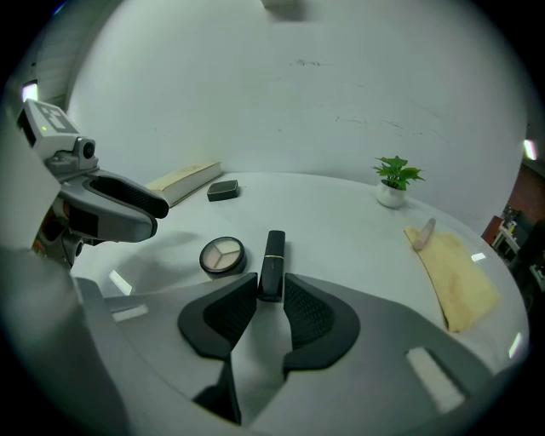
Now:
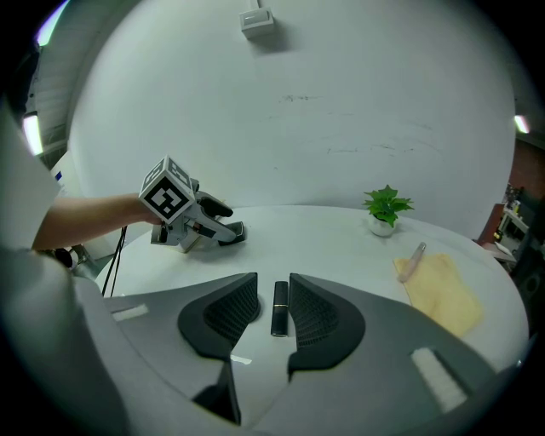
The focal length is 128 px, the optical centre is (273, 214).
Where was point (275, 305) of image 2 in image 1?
[267, 256]
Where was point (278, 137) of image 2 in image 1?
[285, 99]
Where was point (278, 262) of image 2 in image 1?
[274, 218]
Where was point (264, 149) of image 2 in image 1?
[270, 110]
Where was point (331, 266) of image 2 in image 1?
[336, 226]
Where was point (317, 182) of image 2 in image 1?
[322, 151]
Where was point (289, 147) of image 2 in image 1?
[297, 111]
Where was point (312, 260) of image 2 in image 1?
[315, 219]
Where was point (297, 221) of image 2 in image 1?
[299, 186]
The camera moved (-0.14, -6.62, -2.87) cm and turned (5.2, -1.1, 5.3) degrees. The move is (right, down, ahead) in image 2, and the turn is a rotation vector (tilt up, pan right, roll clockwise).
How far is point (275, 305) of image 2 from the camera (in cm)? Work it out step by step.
In image 1: (267, 256)
Lens distortion: too large to triangulate
Estimated depth ≈ 14.8 cm
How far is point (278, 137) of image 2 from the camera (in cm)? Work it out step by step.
In image 1: (285, 99)
Lens distortion: too large to triangulate
Estimated depth ≈ 33.0 cm
